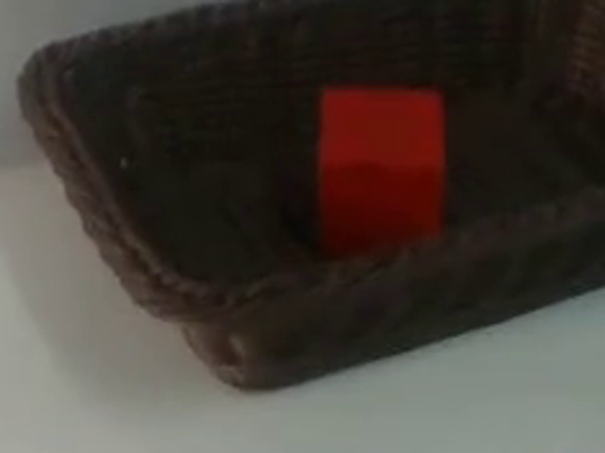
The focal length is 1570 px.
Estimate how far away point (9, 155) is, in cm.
70.3
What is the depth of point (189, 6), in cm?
69.1
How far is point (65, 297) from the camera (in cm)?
64.8
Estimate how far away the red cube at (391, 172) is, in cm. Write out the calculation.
True size ≈ 4.8 cm
Opposite edges: (320, 172), (444, 172)
Size in pixels = 444 - 320 = 124 px
Distance from the camera = focal length * true size / size in pixels = 1570 * 4.8 / 124 = 60.8 cm
